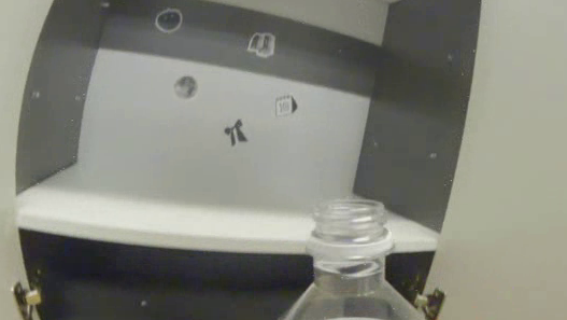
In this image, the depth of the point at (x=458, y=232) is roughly 363 mm.
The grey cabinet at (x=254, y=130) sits 606 mm from the camera.
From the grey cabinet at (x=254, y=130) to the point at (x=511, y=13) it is 459 mm.
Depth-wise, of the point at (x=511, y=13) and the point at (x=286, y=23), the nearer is the point at (x=511, y=13).
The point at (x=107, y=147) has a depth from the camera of 539 mm.
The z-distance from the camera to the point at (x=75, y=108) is 455 mm.
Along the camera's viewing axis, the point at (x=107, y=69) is 511 mm out.
